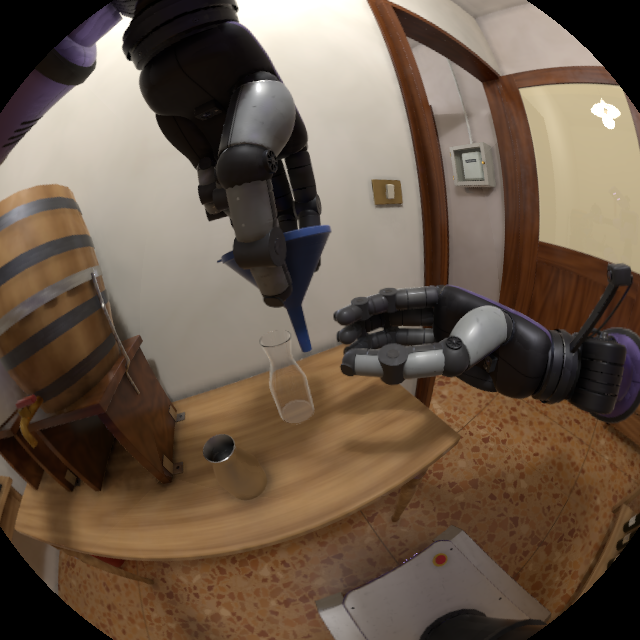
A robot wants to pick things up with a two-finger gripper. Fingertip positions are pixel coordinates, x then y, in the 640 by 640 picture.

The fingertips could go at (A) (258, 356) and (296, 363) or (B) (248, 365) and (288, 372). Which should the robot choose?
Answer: A

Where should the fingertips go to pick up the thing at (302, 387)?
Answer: [[263, 360], [298, 354]]

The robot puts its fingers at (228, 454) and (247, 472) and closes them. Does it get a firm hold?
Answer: Yes

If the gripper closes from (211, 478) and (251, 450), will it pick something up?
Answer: Yes

